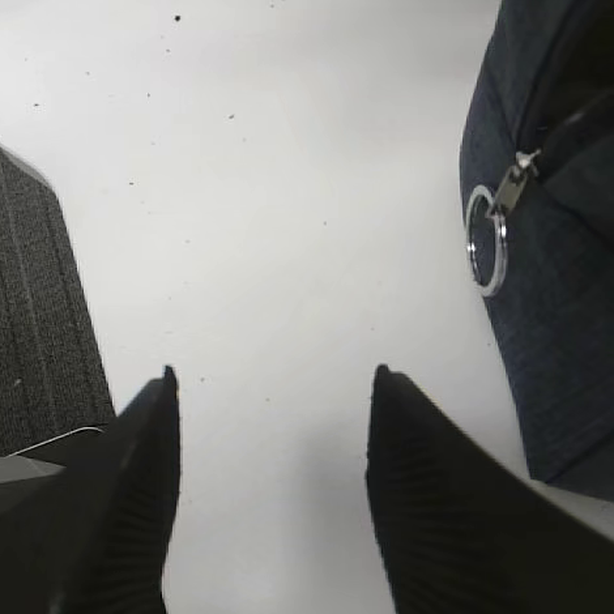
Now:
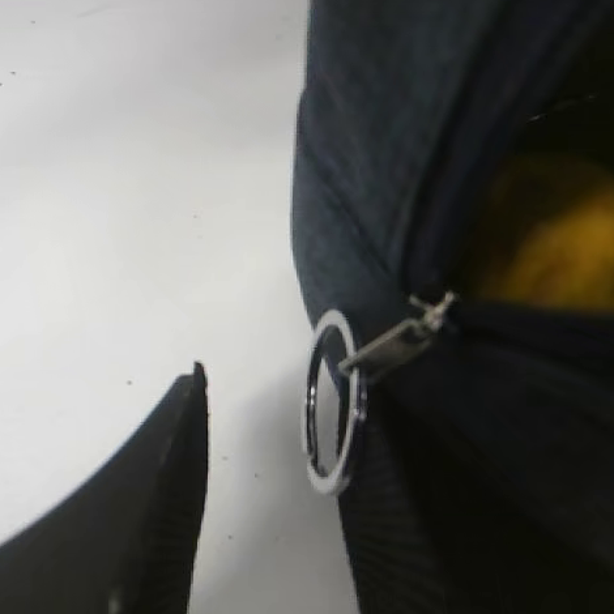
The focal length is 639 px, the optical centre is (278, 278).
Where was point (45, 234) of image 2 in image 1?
[285, 117]
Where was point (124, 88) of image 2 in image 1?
[360, 21]
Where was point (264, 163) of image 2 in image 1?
[453, 93]
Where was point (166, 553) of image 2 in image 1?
on the gripper
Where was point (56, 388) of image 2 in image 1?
[277, 218]
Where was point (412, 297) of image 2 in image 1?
[518, 152]
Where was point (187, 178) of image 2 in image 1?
[392, 95]
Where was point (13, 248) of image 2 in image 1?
[263, 123]
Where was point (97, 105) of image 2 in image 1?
[338, 31]
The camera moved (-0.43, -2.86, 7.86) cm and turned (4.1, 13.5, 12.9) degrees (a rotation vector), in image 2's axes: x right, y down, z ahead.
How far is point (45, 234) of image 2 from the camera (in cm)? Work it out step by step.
In image 1: (285, 117)
Lens distortion: small
With the camera's turn undone = (285, 117) rotated by (-4.1, -13.5, -12.9) degrees = (102, 180)
Shift in x = 102 - 45 = 57 px
Pixels from centre = 102 - 278 = -176 px
Depth = (focal length * move right - pixels from centre * move ahead) / shift = (639 * (-0.43) - (-176) * 7.86) / 57 = (-274.77 - (-1383.36)) / 57 = 1108.59 / 57 = 19.4 cm
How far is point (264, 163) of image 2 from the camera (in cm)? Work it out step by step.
In image 1: (453, 93)
Lens distortion: small
With the camera's turn undone = (453, 93) rotated by (-4.1, -13.5, -12.9) degrees = (260, 130)
Shift in y = 130 - 163 = -33 px
Pixels from centre = 130 - 278 = -148 px
Depth = (focal length * move down - pixels from centre * move ahead) / shift = (639 * (-2.86) - (-148) * 7.86) / (-33) = (-1827.54 - (-1163.28)) / (-33) = -664.26 / (-33) = 20.1 cm
